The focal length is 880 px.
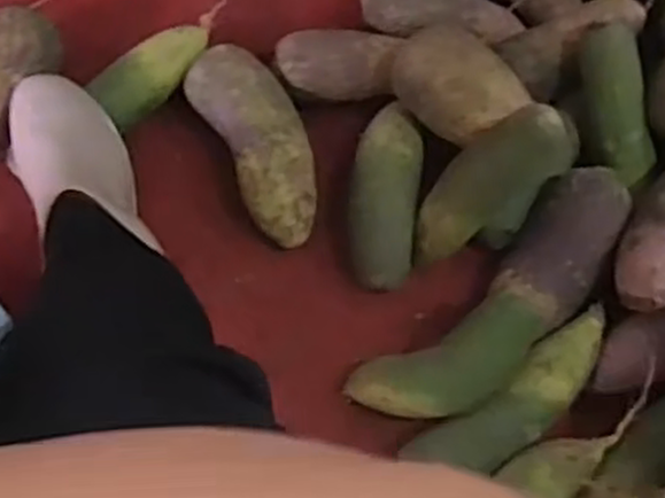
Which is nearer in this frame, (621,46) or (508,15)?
(621,46)

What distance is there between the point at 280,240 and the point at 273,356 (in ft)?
0.34

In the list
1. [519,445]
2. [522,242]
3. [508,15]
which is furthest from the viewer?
[508,15]

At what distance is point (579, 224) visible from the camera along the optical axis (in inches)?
29.28

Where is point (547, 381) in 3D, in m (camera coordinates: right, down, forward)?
(0.176, 0.109, 0.728)

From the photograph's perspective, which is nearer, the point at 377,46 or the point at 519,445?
the point at 519,445

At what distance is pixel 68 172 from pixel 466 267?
1.196ft

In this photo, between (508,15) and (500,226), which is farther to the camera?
(508,15)

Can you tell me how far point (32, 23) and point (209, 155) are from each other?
197 mm

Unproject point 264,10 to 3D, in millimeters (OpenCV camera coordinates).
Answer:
(-71, -249, 918)

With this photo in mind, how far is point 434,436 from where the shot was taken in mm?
715

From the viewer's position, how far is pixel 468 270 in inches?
32.18

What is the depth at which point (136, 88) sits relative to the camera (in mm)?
796

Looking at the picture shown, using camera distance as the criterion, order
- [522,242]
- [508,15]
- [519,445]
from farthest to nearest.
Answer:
[508,15], [522,242], [519,445]

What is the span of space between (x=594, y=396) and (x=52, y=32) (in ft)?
1.91

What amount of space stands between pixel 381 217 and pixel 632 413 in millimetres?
261

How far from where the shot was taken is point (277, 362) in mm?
771

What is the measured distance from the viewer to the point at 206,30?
83.0 cm

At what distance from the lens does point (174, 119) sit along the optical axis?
0.82 m

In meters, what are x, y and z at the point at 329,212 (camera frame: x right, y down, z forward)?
(-0.003, -0.034, 0.835)

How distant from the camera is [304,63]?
0.81 metres

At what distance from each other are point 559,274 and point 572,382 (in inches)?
3.55

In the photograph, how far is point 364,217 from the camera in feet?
2.55
